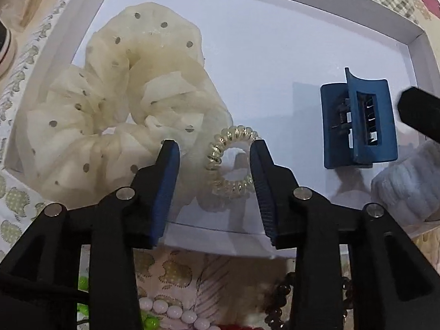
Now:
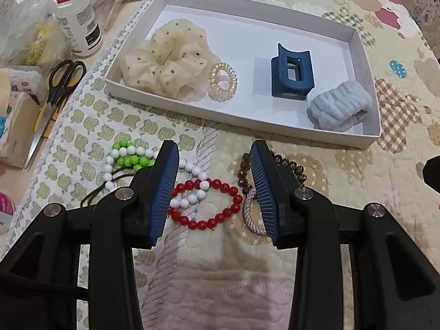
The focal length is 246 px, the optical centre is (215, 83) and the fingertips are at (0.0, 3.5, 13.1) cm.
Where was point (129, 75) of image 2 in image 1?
[37, 169]
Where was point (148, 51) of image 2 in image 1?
[75, 96]
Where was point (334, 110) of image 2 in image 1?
[418, 202]
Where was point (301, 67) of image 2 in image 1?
[376, 113]
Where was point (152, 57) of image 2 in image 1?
[84, 109]
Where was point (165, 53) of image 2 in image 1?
[114, 94]
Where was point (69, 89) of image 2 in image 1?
out of view
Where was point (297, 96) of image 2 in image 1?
[362, 163]
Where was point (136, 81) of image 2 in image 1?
[53, 181]
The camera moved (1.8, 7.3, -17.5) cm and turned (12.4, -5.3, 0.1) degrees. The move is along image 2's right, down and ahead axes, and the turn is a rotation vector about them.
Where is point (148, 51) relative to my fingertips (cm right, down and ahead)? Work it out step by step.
Same point in image 1: (75, 96)
Lens distortion: large, but it has little effect on this depth
With the camera's turn undone = (75, 96) rotated by (-12.4, 5.3, -0.1) degrees = (100, 149)
Parallax in y = 149 - 51 = 98 px
Pixels from centre = 149 - 83 = 66 px
Depth = (focal length · move down - pixels from centre · move ahead) / parallax = (246 · 7.3 - 66 · (-17.5)) / 98 = (1795.8 - (-1155)) / 98 = 2950.8 / 98 = 30.1 cm
Right of the camera ≈ -8.5 cm
Down from the camera ≈ -4.0 cm
Offset = (right, down, depth) - fingertips = (-8.5, -4.0, 30.1) - (0.0, 3.5, 13.1) = (-8.5, -7.5, 17.0) cm
Would the fingertips close on that exact spot? no
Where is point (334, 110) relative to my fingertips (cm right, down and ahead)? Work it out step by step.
Same point in image 1: (418, 202)
Lens distortion: too large to triangulate
Depth by eye ≈ 25.0 cm
Right of the camera ≈ 13.2 cm
Down from the camera ≈ 3.0 cm
Offset = (right, down, depth) - fingertips = (13.2, 3.0, 25.0) - (0.0, 3.5, 13.1) = (13.2, -0.5, 11.9) cm
Would the fingertips close on that exact spot? no
